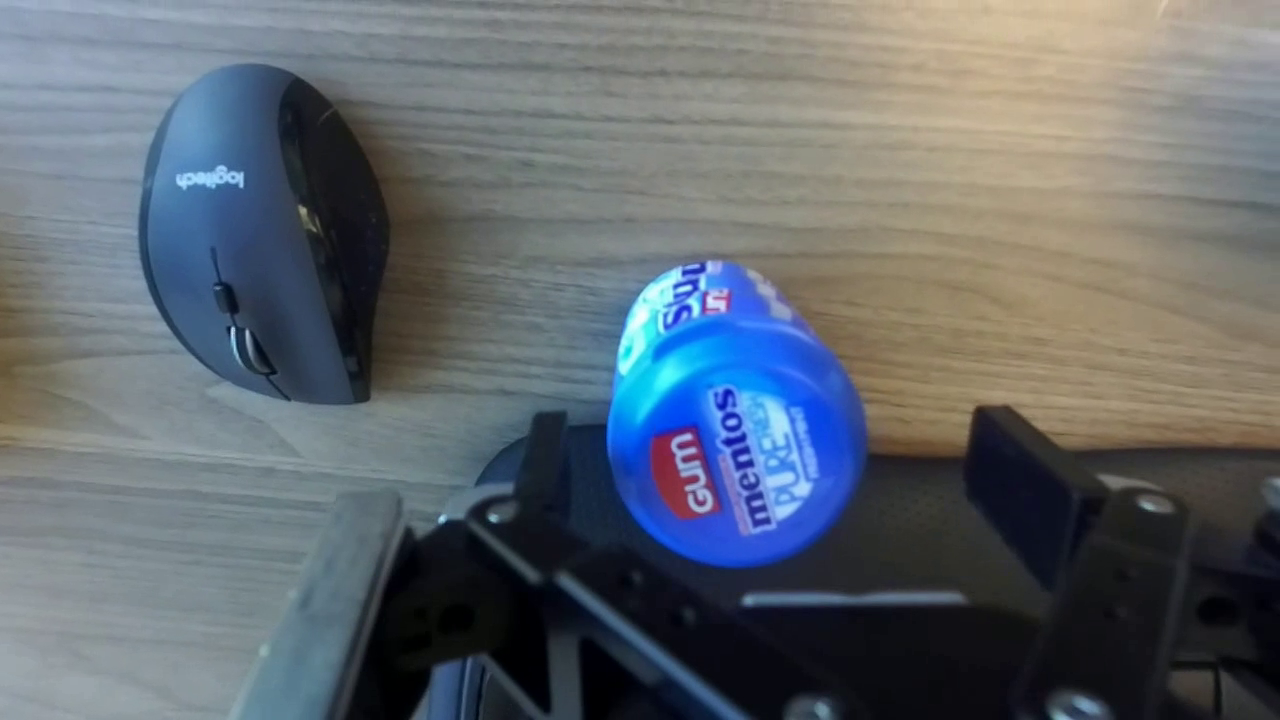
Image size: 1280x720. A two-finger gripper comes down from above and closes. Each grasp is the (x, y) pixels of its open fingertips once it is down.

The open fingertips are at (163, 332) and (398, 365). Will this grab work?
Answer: Yes

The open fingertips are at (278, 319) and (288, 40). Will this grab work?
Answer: No

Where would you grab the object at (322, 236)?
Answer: [[152, 123], [410, 248]]

